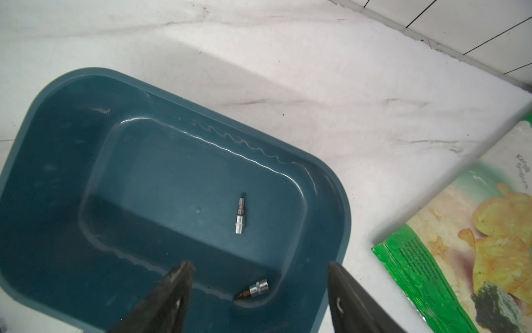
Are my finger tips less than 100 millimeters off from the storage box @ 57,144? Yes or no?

No.

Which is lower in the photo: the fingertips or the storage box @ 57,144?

The fingertips.

